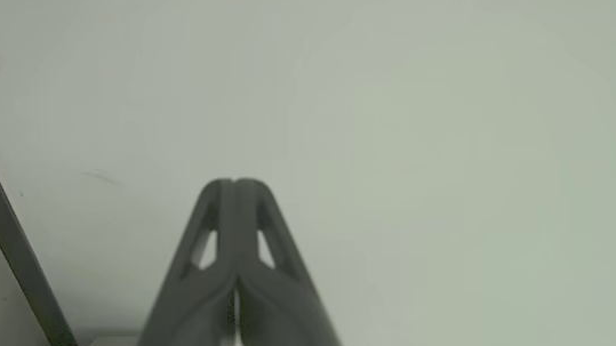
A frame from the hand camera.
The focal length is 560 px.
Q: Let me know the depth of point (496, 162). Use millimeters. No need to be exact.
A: 644 millimetres
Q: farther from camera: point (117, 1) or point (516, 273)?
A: Point (516, 273)
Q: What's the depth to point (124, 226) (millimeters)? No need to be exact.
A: 707 millimetres
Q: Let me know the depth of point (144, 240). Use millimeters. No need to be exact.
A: 719 millimetres
